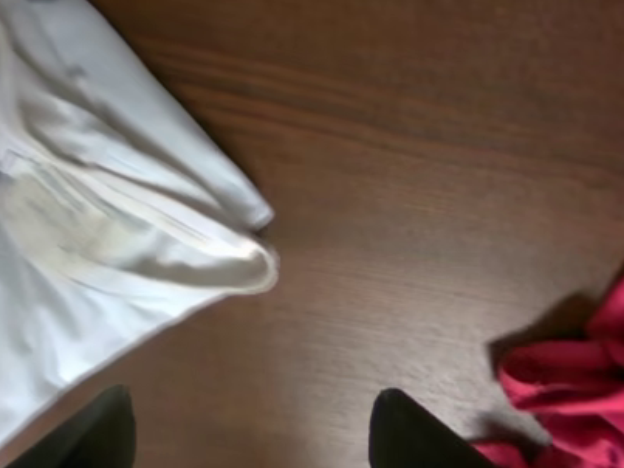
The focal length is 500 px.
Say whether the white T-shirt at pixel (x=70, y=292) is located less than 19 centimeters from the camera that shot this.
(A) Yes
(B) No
B
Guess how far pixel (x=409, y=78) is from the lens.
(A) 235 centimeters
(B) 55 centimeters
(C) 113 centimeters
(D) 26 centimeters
D
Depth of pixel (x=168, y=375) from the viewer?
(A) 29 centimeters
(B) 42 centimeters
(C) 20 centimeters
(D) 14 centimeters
A
